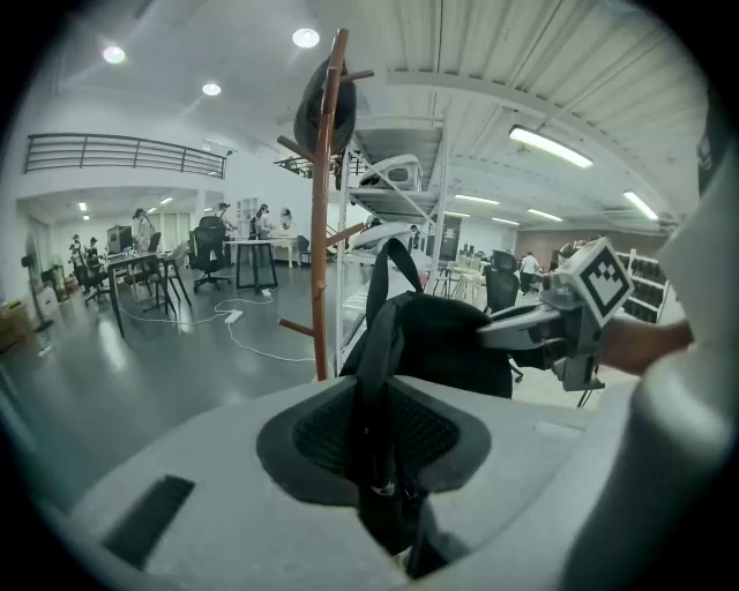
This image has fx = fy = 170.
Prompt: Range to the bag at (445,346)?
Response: 17.0 cm

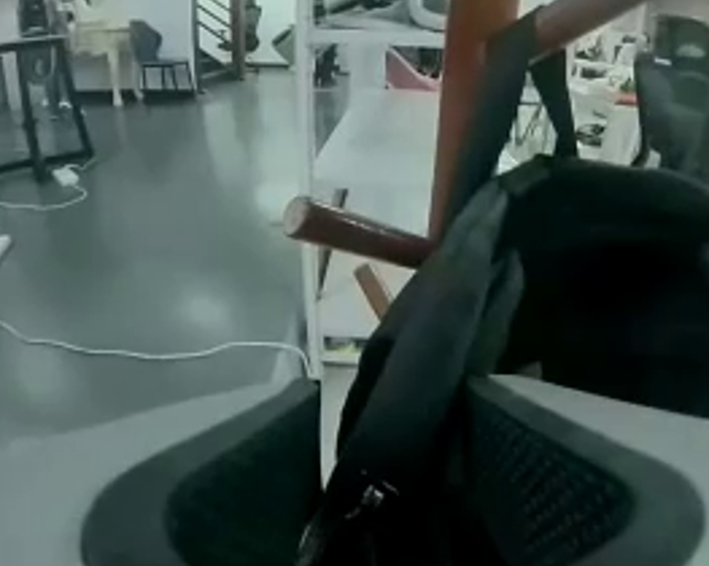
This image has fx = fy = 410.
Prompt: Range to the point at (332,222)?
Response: 16.1 cm

